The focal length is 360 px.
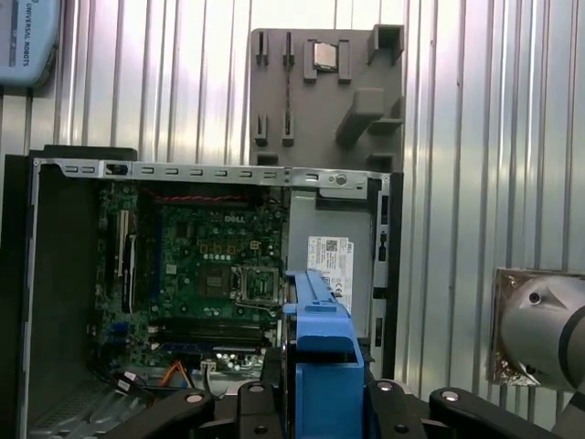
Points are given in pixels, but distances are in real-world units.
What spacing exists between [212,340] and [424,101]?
0.43 metres

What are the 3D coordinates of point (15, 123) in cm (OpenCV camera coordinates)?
(-38.4, -14.2, 49.8)

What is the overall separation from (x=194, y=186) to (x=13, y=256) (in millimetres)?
174

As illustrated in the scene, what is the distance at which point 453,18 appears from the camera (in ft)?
1.66

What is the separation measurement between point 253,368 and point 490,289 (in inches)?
13.53

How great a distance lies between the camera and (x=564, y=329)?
0.41 metres

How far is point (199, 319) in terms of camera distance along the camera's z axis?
475mm

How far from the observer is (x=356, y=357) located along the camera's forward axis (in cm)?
12.3

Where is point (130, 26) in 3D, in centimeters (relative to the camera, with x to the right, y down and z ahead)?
(-22.4, -27.7, 50.1)

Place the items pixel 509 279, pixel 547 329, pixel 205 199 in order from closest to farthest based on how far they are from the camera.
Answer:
pixel 205 199 < pixel 547 329 < pixel 509 279

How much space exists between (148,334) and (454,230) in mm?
439

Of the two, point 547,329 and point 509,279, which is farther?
point 509,279

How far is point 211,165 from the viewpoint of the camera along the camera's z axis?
12.82 inches

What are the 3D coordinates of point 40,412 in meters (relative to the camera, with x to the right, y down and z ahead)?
(-0.250, 0.187, 0.358)

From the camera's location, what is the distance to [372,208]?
13.27 inches

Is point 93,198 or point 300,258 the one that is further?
point 93,198

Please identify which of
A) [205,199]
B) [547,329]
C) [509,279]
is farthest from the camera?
[509,279]

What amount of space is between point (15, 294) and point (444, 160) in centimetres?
52.1

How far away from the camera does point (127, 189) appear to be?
480 millimetres

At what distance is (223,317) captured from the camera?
0.48 m

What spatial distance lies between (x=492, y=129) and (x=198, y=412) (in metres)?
0.54

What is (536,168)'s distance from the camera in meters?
0.50
